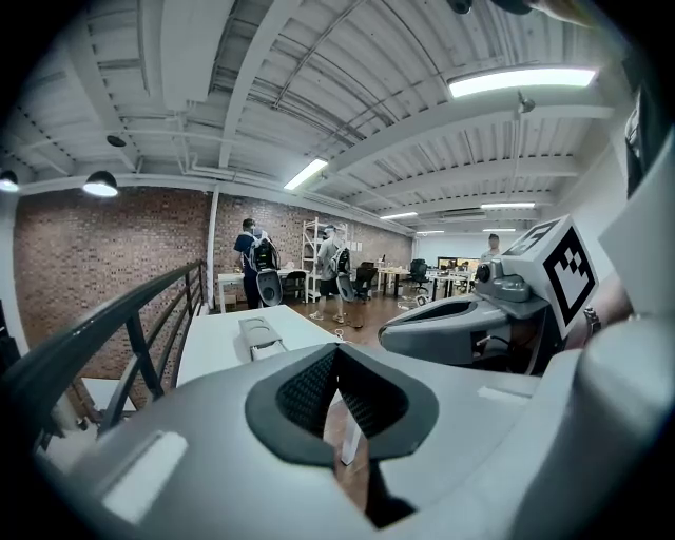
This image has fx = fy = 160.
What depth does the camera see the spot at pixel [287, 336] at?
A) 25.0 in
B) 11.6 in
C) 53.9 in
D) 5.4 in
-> A
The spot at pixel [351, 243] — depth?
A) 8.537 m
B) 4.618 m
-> B
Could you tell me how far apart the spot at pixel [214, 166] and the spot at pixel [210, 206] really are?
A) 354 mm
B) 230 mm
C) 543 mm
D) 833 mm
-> D
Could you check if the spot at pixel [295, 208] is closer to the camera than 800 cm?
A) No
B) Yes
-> B
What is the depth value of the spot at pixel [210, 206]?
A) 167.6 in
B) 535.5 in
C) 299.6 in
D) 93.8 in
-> D
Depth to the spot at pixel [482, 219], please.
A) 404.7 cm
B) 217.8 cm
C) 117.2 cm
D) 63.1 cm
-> A
